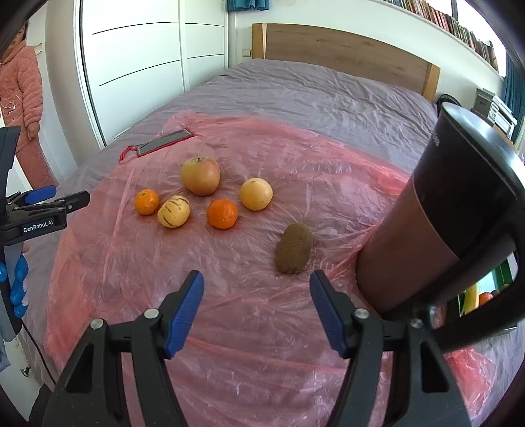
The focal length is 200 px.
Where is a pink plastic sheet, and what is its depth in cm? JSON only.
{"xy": [258, 361], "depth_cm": 16.7}
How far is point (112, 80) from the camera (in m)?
0.614
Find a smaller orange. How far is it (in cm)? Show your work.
Location: (221, 214)
Edges: (206, 214), (238, 214)
Size in pixels = 238 − 206 = 32 px
Real size ≈ 4.6 cm
Distance from the camera = focal length × real size ÷ size in pixels = 200 × 4.6 ÷ 32 = 28.7 cm
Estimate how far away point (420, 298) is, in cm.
13.9
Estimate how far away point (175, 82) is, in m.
1.020
